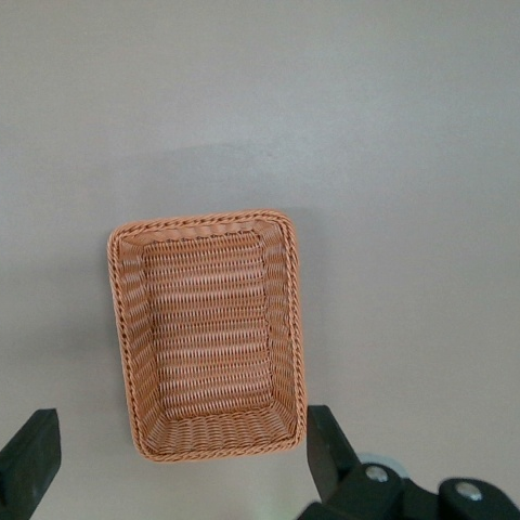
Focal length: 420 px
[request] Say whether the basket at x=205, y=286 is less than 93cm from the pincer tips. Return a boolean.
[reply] true
